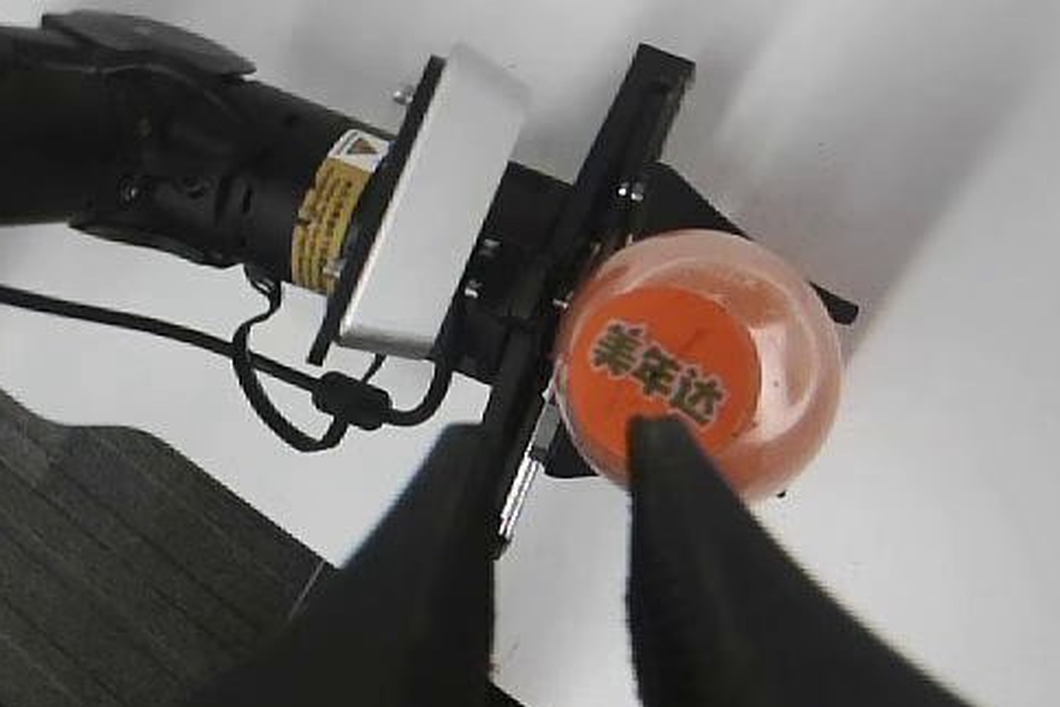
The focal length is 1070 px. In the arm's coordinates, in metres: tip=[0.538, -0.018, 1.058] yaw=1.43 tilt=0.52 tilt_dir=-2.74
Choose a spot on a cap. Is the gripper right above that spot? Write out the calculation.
Cap: at (670, 367)
Where the gripper would land: (650, 440)
Error right in the picture ≈ 0.003 m
Error up in the picture ≈ 0.012 m
Picture right, in the arm's axes = (cos(yaw), sin(yaw)) = (cos(1.43), sin(1.43)) = (0.140, 0.990)
Picture up, in the arm's axes = (-sin(yaw), cos(yaw)) = (-0.990, 0.140)
Move = error right · picture right + error up · picture up = 0.003 · (0.140, 0.990) + 0.012 · (-0.990, 0.140) = (-0.011, 0.005) m
New position = tip + move = (0.538, -0.018) + (-0.011, 0.005) = (0.527, -0.013) m
Distance to move = √((-0.011)² + 0.005²) = 0.012 m
Lined up (within 0.02 m)? 0.012 < 0.02, so yes
